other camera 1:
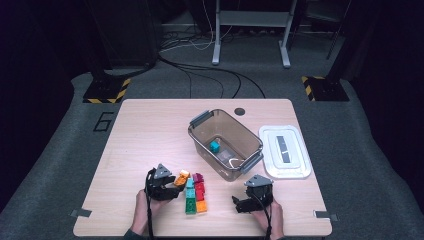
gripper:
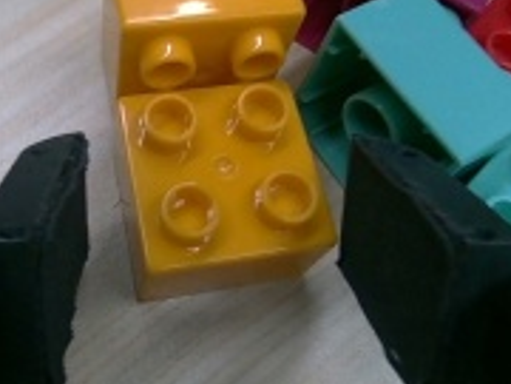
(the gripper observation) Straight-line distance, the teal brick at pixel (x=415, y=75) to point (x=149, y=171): 0.046 m.
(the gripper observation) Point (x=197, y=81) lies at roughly 0.111 m from the camera.
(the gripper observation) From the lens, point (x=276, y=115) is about 0.108 m away.
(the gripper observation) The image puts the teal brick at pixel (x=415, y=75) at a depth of 0.104 m.
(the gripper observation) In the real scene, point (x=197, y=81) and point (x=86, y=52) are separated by 0.032 m, point to point.
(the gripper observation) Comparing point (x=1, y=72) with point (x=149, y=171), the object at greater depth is point (x=1, y=72).
